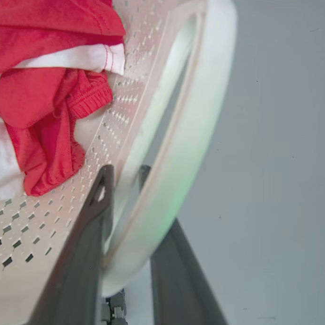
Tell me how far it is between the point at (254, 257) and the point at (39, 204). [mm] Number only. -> 419
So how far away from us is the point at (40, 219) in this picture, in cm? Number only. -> 16.0
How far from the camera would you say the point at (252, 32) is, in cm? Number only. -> 44.1
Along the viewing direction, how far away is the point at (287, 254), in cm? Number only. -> 47.7
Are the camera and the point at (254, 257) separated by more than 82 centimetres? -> no
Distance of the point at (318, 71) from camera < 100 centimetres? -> yes
